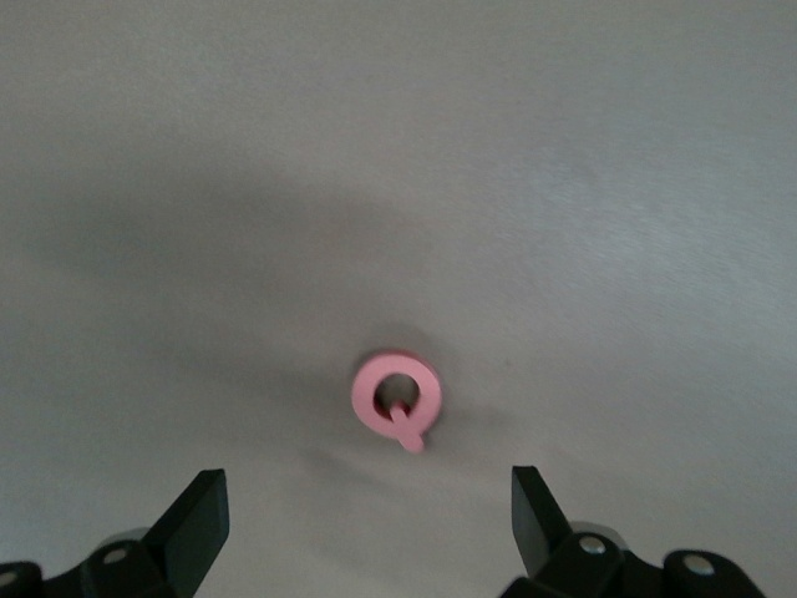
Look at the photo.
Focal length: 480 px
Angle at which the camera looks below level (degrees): 81
